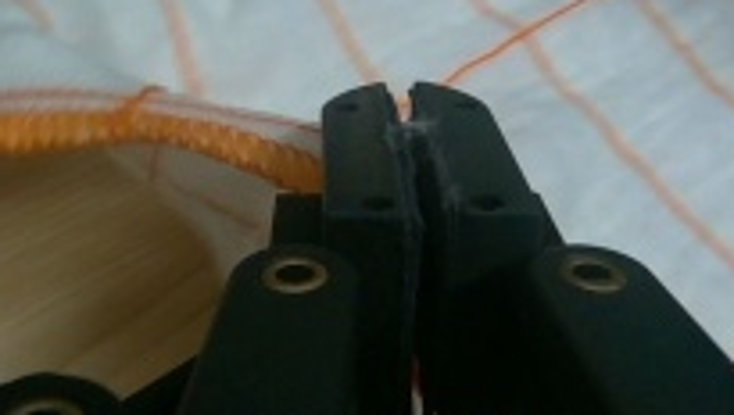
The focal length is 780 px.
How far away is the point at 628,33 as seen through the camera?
0.230 meters

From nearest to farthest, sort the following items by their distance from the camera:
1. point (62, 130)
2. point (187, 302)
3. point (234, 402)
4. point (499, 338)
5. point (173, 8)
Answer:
point (234, 402)
point (499, 338)
point (62, 130)
point (187, 302)
point (173, 8)

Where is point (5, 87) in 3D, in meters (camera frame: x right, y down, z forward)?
(-0.065, -0.021, 0.134)

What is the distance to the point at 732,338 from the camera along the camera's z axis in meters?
0.183

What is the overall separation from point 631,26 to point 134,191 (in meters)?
0.153

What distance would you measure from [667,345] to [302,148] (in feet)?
0.196

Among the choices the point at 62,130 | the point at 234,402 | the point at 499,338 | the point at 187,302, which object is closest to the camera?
the point at 234,402

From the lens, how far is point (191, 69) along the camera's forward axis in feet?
0.598

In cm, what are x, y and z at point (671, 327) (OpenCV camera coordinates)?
(2.5, 1.0, 6.8)

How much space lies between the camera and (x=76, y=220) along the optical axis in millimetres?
163

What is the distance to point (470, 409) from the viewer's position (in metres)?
0.086

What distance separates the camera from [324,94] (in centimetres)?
19.2

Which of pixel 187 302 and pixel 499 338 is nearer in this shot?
pixel 499 338

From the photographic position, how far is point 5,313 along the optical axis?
0.150 m

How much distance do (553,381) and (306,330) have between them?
0.071 feet

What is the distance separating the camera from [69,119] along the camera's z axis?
121mm

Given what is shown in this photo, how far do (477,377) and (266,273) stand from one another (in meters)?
0.026

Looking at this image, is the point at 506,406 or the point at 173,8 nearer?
the point at 506,406

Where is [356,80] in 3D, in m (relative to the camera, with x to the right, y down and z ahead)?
(-0.003, -0.033, 0.197)

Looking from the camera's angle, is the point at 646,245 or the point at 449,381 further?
the point at 646,245

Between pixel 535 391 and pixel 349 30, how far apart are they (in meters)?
0.143

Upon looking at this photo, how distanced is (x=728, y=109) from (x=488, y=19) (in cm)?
7.2

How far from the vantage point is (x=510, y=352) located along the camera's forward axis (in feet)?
0.274
